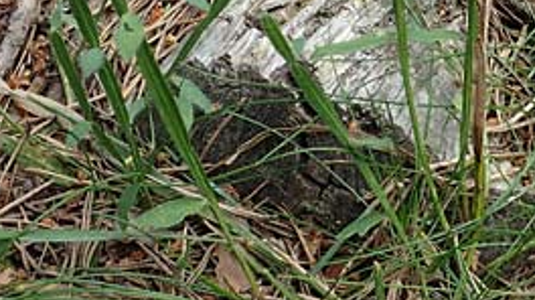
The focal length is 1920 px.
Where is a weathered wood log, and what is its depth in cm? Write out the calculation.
Pixel: (351, 80)
Edges: (193, 136), (461, 37)
Span in pixels = √((461 − 193)² + (136 − 37)²) = 286 px
Real span ≈ 10.4 cm
Distance = focal length × real span / span in pixels = 1920 × 10.4 / 286 = 69.8 cm
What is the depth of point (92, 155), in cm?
69.9
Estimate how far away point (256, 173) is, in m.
0.695
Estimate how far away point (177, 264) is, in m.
0.670
